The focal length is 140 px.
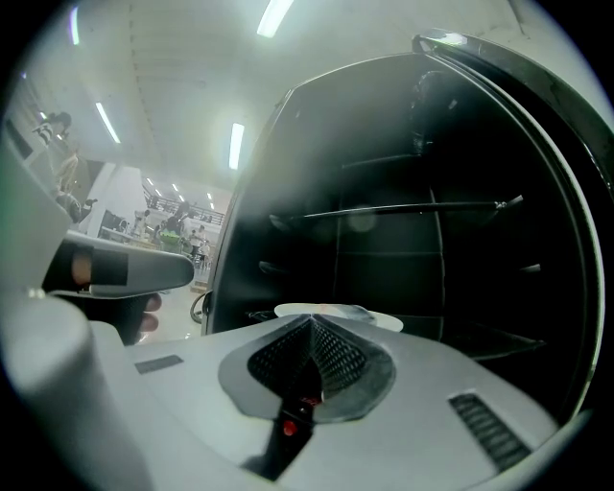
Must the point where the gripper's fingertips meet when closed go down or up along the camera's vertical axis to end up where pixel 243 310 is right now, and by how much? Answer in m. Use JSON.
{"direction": "down", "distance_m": 0.028}

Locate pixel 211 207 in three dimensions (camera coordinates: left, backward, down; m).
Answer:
(2.923, -3.831, -1.050)

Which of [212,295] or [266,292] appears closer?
[212,295]

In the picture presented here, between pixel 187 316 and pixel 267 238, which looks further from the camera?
pixel 187 316

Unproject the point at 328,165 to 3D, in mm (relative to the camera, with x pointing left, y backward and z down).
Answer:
(-56, -393, -225)

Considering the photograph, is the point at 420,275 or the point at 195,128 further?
the point at 195,128

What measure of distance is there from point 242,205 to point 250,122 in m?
2.697

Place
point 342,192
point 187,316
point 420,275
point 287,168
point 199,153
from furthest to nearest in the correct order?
1. point 199,153
2. point 187,316
3. point 342,192
4. point 420,275
5. point 287,168

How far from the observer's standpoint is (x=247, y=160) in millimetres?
200

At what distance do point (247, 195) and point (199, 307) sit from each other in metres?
1.990

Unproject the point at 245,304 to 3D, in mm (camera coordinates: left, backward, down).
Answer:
(78, -161, 75)

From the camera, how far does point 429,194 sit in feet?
1.060

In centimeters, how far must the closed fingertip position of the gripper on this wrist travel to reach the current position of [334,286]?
29.6

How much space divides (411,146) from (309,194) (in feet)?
1.201

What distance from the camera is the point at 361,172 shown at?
17.61 inches

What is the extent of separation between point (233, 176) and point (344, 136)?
3.642 meters

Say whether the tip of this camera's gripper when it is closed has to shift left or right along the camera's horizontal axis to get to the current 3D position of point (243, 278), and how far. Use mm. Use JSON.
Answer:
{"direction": "left", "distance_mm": 72}

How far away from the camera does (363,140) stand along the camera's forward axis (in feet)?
1.219

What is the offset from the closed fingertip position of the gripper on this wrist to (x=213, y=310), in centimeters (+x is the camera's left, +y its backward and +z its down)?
(9.6, -2.5, 2.0)

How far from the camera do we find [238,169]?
291.7cm

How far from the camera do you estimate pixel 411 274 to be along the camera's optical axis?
302 millimetres

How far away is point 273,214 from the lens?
0.211m

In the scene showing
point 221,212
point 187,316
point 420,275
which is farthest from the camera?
point 221,212

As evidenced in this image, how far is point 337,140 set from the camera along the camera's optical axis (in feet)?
1.251

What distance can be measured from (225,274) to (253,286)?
0.136 ft

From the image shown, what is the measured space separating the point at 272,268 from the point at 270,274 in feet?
0.034

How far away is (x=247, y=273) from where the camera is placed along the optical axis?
0.554 ft
